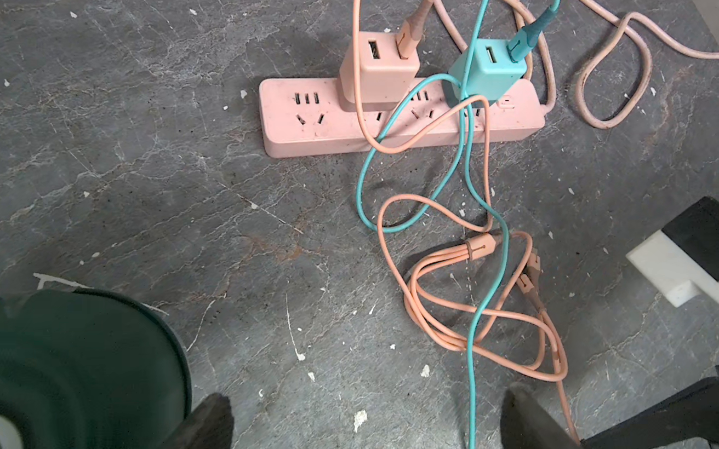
Input: What's the 3D distance the worktop at pixel <69, 122> to the dark green meat grinder at pixel <41, 360> (millimetres)?
Output: Just about 175 mm.
Input: How far into the scene is the worktop at pixel <69, 122>, counting from the camera (millimetres)?
Output: 223 mm or so.
Input: Is the teal adapter at pixel <487, 69> nearer the camera than the dark green meat grinder at pixel <41, 360>, or is it the reverse?
Output: The dark green meat grinder sits closer.
Input: How far does the pink power strip at pixel <403, 126> lie from the point of view of this shot (millimetres)?
Output: Depth: 260 mm.
Input: Estimate the extra distance from the camera to pixel <518, 276> compared with the pink adapter at pixel <379, 65>. I need it in millimetres.
Output: Around 79 mm, I think.
